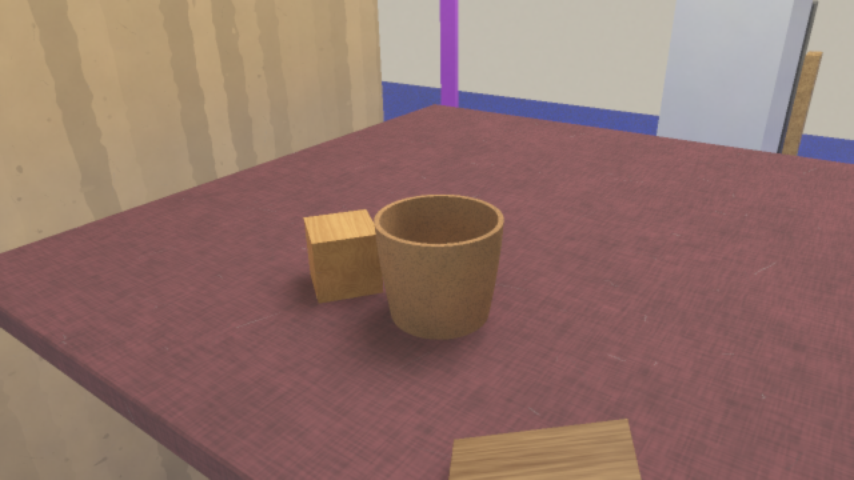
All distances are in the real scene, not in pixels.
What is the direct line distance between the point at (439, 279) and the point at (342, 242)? 11.3 cm
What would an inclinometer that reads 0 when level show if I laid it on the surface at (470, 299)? 83°
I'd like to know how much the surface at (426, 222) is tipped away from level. 85°
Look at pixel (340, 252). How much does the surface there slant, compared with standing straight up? 0°
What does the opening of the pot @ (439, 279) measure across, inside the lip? 9.7 cm
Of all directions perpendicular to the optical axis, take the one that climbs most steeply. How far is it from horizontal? 64°
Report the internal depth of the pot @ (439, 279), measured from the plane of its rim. 8.7 cm
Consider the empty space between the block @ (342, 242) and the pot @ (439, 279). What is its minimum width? 1.1 cm
